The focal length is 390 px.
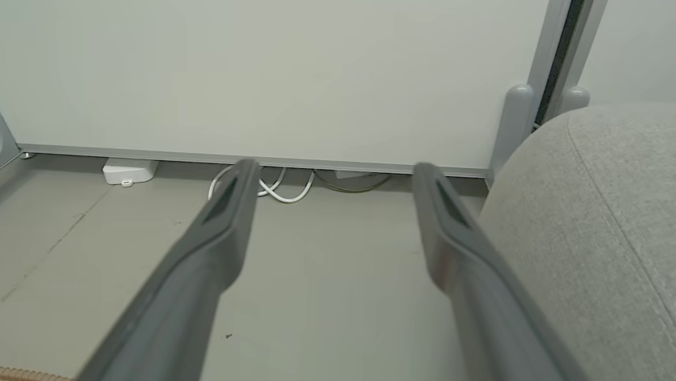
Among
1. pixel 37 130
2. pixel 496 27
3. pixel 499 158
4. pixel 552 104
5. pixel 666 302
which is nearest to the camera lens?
pixel 666 302

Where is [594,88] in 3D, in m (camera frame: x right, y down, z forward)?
(0.385, -0.153, 0.567)

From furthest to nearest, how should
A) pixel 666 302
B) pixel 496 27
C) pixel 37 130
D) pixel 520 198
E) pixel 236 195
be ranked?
pixel 37 130 → pixel 496 27 → pixel 520 198 → pixel 666 302 → pixel 236 195

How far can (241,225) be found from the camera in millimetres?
89

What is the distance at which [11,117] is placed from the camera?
73.1 cm

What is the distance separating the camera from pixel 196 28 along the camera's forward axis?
0.576 metres

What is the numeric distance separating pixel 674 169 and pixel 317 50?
0.463 metres

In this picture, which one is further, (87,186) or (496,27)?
(87,186)

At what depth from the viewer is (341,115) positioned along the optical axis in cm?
64.7

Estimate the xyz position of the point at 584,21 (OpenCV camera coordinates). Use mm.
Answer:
(340, -232, 512)

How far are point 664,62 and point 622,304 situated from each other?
1.705 ft

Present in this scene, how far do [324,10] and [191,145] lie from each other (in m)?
0.358

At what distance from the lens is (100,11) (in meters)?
0.574

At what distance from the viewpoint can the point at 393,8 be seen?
526mm

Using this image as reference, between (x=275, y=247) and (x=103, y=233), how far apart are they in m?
0.309

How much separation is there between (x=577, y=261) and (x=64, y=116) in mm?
831

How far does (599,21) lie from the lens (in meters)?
0.505

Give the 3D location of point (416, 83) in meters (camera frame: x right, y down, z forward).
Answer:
(0.120, -0.166, 0.595)

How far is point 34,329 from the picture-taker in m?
0.550

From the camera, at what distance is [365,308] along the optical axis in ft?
1.882

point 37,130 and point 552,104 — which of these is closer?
point 552,104

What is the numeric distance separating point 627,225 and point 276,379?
425 mm
